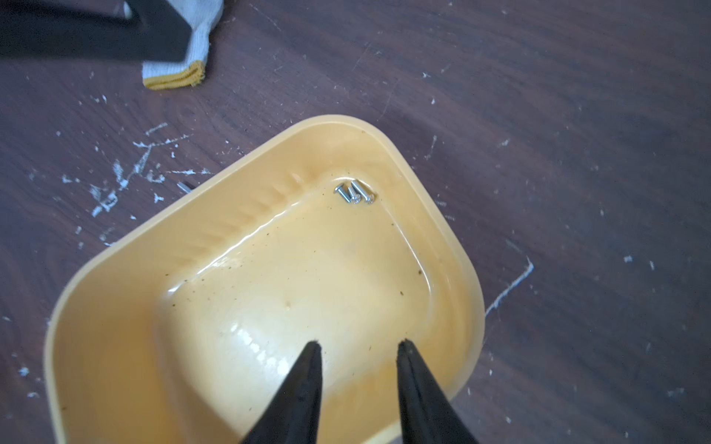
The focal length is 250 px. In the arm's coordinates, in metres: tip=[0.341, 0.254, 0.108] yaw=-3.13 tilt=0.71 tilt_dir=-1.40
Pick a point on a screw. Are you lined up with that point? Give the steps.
Screw: at (356, 184)
Spot straight below the gripper: (373, 322)
Gap right in the picture ~ -0.013 m
Gap up in the picture ~ 0.102 m
Picture right, in the arm's axes = (cos(yaw), sin(yaw)) = (cos(-3.13), sin(-3.13)) = (-1.000, -0.012)
Picture up, in the arm's axes = (-sin(yaw), cos(yaw)) = (0.012, -1.000)
Move = gap right * picture right + gap up * picture up = -0.013 * (-1.000, -0.012) + 0.102 * (0.012, -1.000) = (0.014, -0.102) m
New position = tip + move = (0.341, 0.254) + (0.014, -0.102) = (0.355, 0.152) m
Distance to move = sqrt(0.014**2 + (-0.102)**2) = 0.103 m
Lined up (within 0.02 m)? 0.103 >= 0.02, so no
